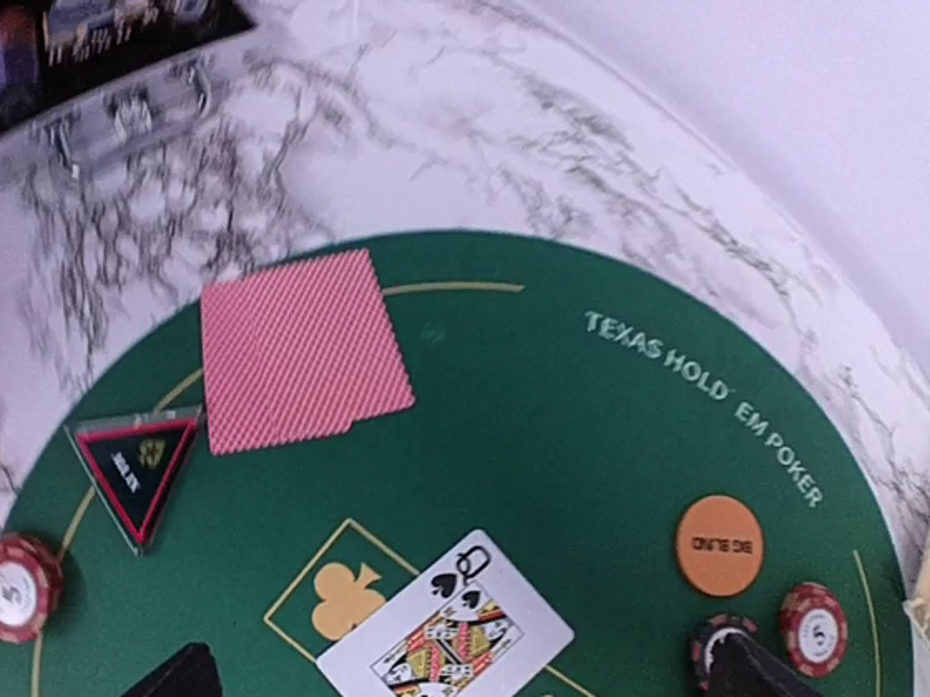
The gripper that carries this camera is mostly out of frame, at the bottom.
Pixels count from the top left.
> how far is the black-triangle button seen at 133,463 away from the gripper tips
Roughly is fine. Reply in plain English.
The distance from the fingertips to the black-triangle button seen at 133,463 is 19 centimetres.
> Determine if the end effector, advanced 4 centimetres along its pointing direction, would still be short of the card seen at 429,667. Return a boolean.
true
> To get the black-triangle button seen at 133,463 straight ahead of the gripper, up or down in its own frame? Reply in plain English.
To aim directly at the black-triangle button seen at 133,463, the end effector must shift, in its own frame, down.
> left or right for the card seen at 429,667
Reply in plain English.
With respect to the fingers, the card seen at 429,667 is located on the left.
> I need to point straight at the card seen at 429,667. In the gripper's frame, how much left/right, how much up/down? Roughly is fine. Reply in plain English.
The sideways and vertical offset from the gripper's axis to the card seen at 429,667 is 1 centimetre left and 10 centimetres down.
